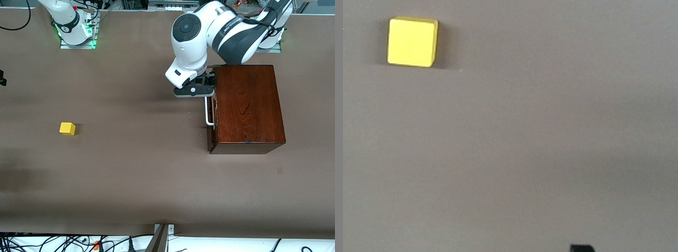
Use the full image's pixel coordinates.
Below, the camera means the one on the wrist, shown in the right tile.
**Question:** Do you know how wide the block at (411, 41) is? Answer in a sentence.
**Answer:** The breadth of the block at (411, 41) is about 5.4 centimeters.

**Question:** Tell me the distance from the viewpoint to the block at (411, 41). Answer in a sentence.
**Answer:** The estimated depth of the block at (411, 41) from the camera is 50.2 centimeters.

